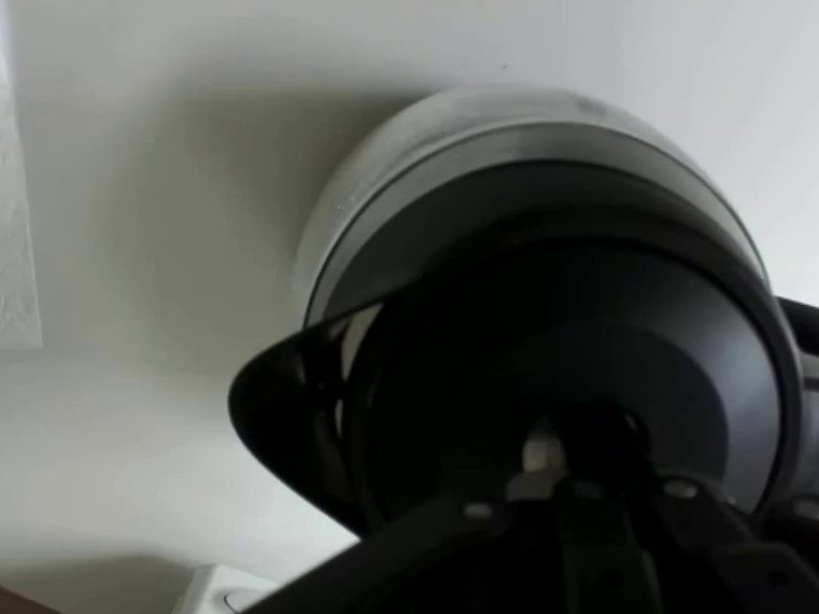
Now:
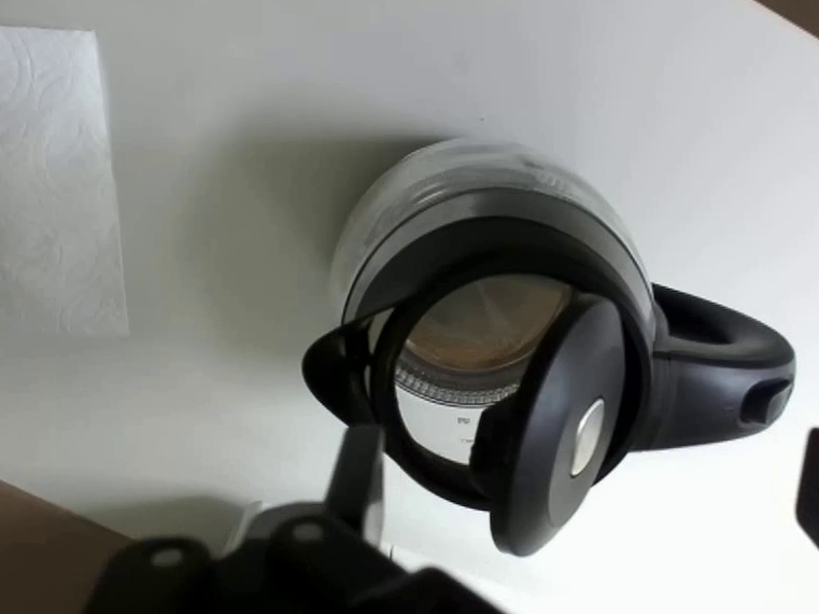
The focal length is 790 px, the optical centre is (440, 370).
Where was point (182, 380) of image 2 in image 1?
[111, 408]
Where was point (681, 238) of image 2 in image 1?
[761, 229]
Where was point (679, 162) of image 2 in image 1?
[762, 128]
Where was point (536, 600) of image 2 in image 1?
out of view
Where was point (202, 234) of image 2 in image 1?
[136, 217]
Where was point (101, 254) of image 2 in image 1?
[2, 242]
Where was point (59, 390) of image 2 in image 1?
out of view
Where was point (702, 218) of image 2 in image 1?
[788, 202]
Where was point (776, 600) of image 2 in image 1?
out of view
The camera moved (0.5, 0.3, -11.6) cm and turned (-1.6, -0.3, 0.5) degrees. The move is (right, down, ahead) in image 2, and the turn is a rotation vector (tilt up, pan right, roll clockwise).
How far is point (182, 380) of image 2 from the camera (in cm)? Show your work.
In image 1: (111, 408)
Lens distortion: small
Corrected for the turn = (111, 408) rotated by (1.6, 0.3, -0.5) degrees = (116, 389)
Shift in x = 116 - 182 = -66 px
Pixels from centre = 116 - 440 = -324 px
Depth = (focal length * move right - pixels from centre * move ahead) / shift = (790 * 0.5 - (-324) * (-11.6)) / (-66) = (395 - 3758.4) / (-66) = -3363.4 / (-66) = 51.0 cm
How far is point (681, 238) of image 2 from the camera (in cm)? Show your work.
In image 1: (761, 229)
Lens distortion: small
Corrected for the turn = (761, 229) rotated by (1.6, 0.3, -0.5) degrees = (766, 203)
Shift in x = 766 - 681 = 85 px
Pixels from centre = 766 - 440 = 326 px
Depth = (focal length * move right - pixels from centre * move ahead) / shift = (790 * 0.5 - 326 * (-11.6)) / 85 = (395 - (-3781.6)) / 85 = 4176.6 / 85 = 49.1 cm
